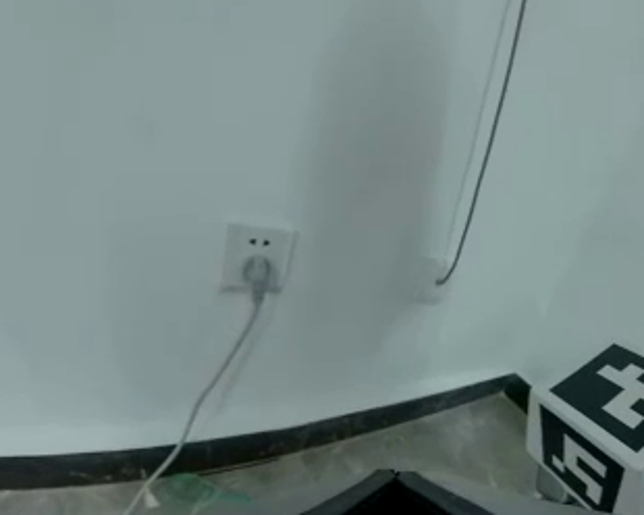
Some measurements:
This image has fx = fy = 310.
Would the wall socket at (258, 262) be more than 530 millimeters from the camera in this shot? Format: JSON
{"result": false}

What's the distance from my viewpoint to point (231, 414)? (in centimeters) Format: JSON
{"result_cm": 49.7}

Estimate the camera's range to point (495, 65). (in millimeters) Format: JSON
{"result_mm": 430}

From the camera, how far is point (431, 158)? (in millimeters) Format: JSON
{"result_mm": 464}

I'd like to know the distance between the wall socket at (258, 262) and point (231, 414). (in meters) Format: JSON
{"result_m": 0.278}

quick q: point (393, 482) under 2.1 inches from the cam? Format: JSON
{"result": false}

